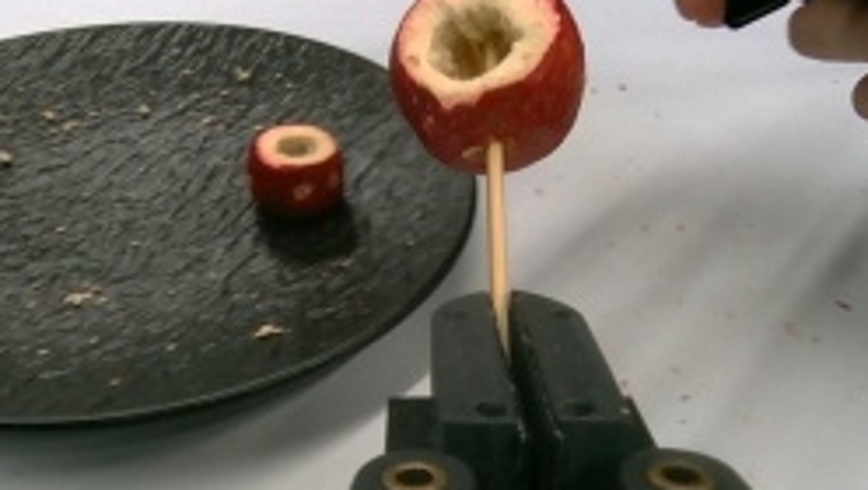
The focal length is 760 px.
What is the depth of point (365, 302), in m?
0.197
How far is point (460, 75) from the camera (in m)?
0.108
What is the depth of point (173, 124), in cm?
27.4
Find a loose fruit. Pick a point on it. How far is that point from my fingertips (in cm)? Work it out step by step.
Where the fingertips would meet: at (485, 365), depth ≈ 11.4 cm
Loose fruit: at (295, 169), depth ≈ 22.7 cm
Ahead = object depth - fingertip depth = 22.7 - 11.4 = 11.3 cm
Right of the fingertips ≈ -4.7 cm
Down from the fingertips ≈ -5.1 cm
Total distance = sqrt(ahead^2 + right^2 + down^2) = sqrt(11.3^2 + (-4.7)^2 + (-5.1)^2) = 13.3 cm
